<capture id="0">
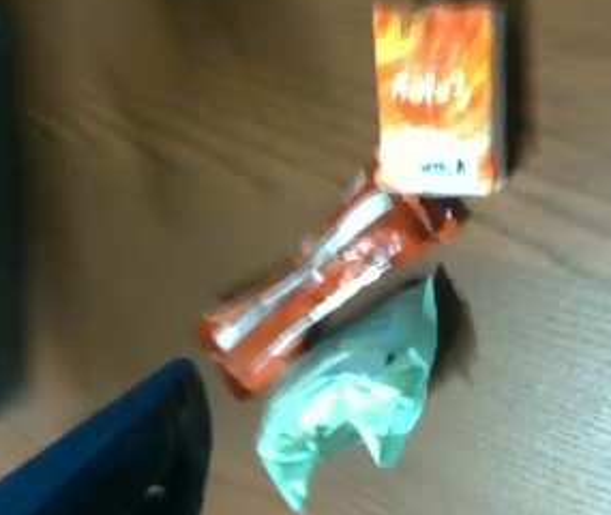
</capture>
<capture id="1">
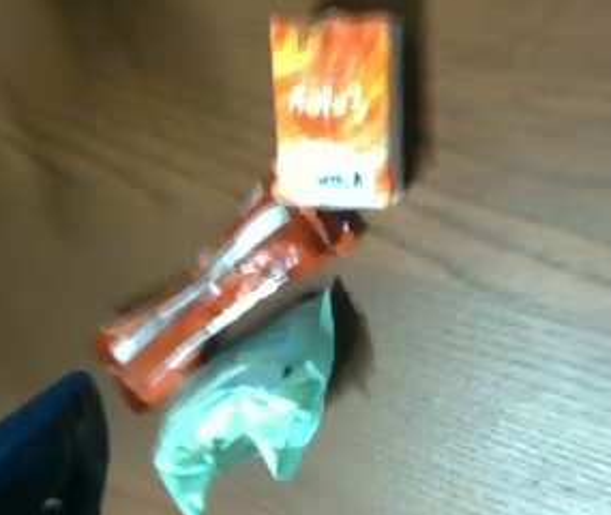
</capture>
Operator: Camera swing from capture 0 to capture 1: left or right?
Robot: right
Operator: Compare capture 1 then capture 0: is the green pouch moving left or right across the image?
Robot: right
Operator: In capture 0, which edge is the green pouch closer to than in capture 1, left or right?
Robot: right
